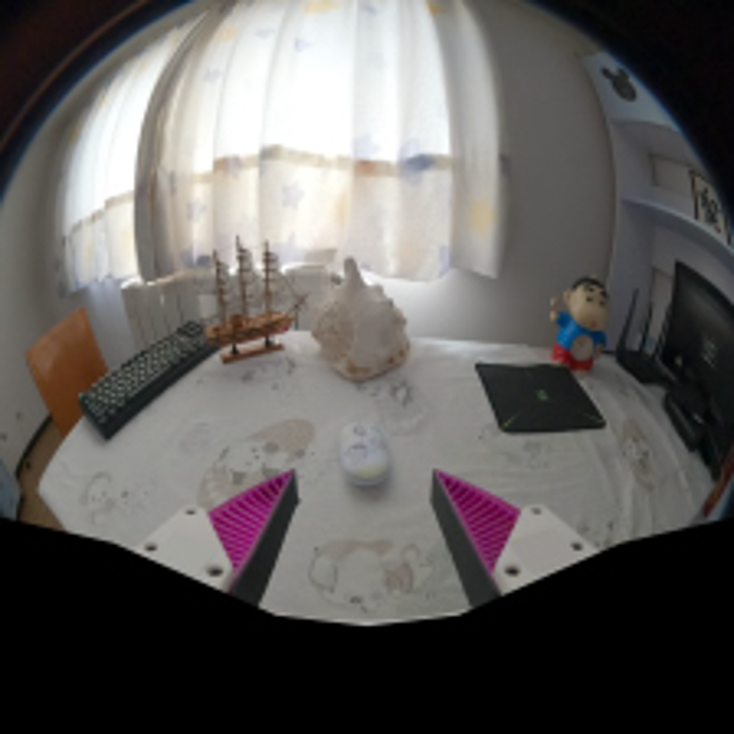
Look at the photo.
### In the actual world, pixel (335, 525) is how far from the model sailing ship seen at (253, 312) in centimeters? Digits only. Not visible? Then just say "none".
41.1

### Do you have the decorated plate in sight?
no

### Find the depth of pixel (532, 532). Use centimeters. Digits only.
7.8

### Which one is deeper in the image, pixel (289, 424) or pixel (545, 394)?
pixel (545, 394)

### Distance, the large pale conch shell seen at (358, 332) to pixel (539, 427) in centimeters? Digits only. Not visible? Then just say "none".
34.2

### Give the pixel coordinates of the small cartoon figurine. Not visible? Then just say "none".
(578, 329)

